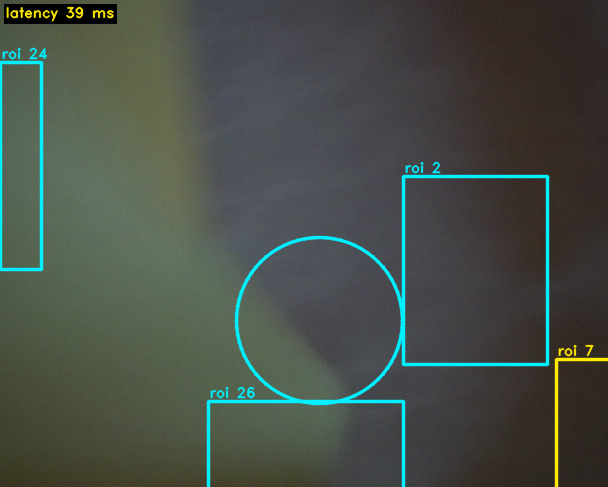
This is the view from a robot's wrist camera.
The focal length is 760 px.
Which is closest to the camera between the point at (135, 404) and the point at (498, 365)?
The point at (135, 404) is closest.
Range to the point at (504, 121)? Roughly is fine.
It's roughly 13 cm from the lens.
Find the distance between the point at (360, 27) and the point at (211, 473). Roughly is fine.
I'd say 6 cm.
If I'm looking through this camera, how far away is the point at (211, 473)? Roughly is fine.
The depth is 9 cm.
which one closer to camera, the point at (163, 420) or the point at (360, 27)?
The point at (163, 420) is in front.
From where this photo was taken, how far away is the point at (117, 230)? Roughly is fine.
Roughly 8 cm from the viewpoint.
